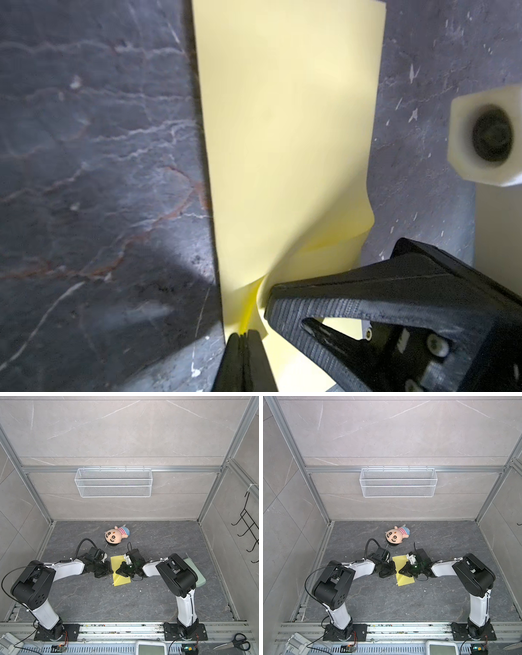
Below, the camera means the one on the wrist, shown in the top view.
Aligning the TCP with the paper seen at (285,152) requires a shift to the right.
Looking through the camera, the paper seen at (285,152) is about 0.097 m away.
